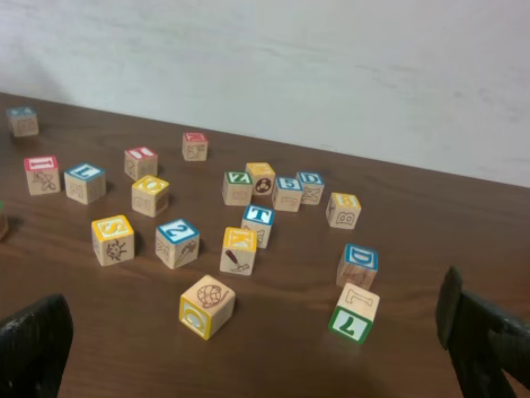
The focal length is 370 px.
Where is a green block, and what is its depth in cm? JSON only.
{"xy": [350, 325], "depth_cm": 29.3}
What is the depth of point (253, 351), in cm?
27.6
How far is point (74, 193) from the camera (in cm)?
38.9
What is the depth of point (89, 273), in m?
0.313
